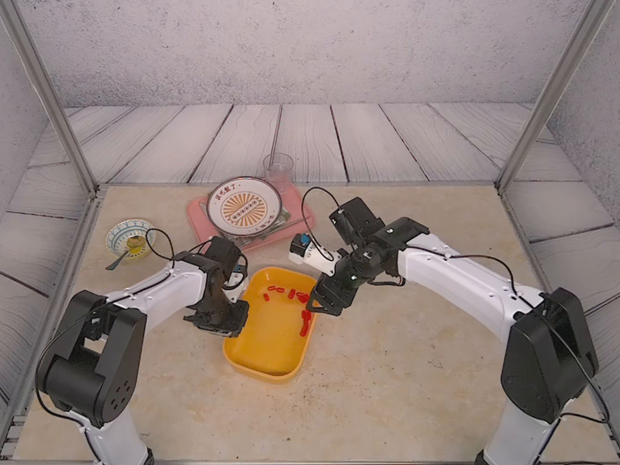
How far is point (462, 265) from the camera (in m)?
0.565
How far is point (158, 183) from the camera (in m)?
1.258
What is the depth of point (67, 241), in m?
1.168
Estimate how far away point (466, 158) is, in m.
1.212
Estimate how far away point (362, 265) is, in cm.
71.7
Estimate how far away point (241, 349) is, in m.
0.923
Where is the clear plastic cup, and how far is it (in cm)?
(277, 167), 121.6 cm
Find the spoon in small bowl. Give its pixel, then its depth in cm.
(109, 267), 97.0 cm
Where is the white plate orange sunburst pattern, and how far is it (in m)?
(247, 206), 1.162 m
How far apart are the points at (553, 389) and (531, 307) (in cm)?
8.9
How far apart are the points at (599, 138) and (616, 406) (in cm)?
54.7
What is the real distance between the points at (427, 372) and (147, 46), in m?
0.923
